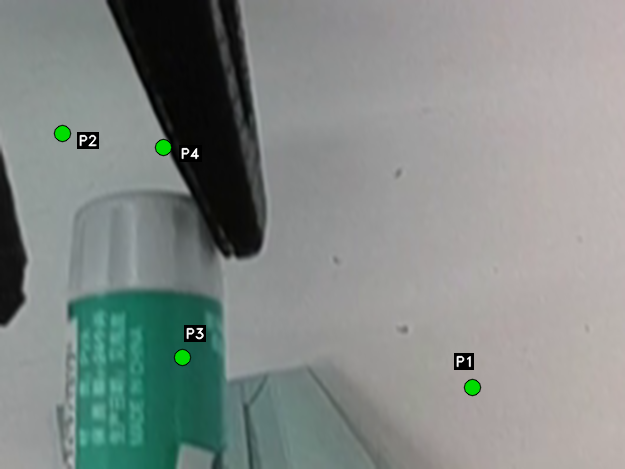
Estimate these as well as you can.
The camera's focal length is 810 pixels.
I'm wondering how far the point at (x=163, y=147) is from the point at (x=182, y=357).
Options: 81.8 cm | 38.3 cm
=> 38.3 cm
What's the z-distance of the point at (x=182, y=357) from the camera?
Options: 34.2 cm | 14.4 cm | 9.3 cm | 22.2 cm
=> 9.3 cm
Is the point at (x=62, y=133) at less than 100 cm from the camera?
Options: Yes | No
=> Yes
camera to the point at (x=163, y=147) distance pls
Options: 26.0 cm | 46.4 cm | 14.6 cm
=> 46.4 cm
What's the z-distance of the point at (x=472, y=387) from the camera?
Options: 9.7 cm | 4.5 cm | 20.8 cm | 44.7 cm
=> 44.7 cm
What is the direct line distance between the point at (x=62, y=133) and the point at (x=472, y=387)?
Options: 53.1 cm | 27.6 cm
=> 27.6 cm
